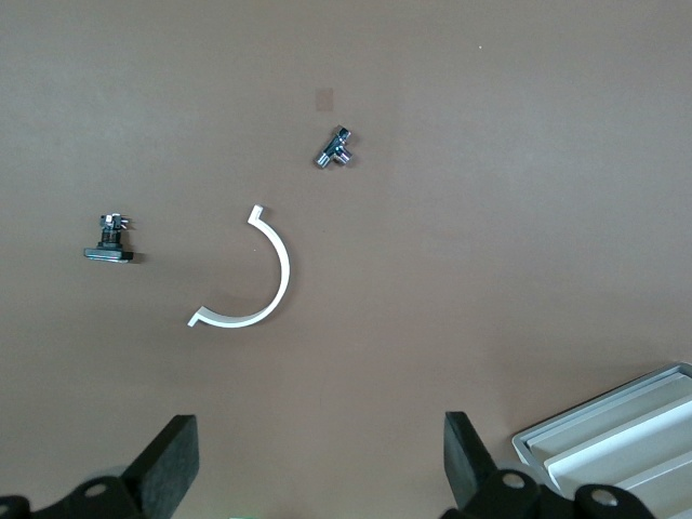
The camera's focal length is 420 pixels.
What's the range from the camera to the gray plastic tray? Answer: 53.4cm.
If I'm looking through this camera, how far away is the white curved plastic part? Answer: 58.8cm.
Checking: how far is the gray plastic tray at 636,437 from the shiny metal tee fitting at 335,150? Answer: 53.7cm.
